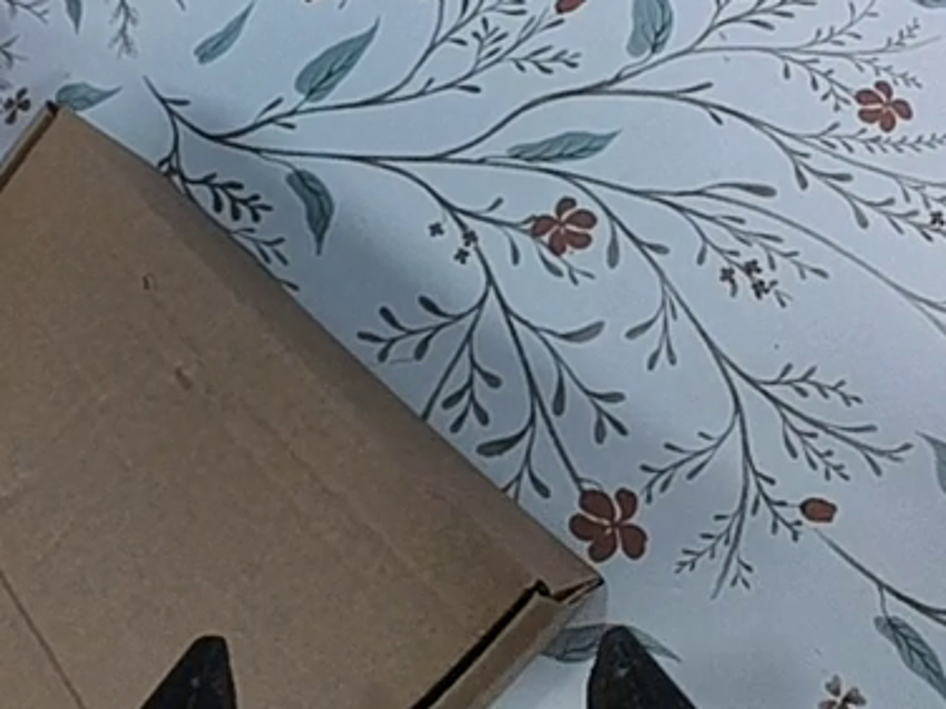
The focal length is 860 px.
Question: After a top-bottom mirror of this image, would the part of the cardboard @ [106, 456] sit in the left or right half?
Answer: Left

Question: The white floral-printed table cover @ [673, 23] lands on which side, right or left, if the image is flipped side-to-side?
Answer: Left

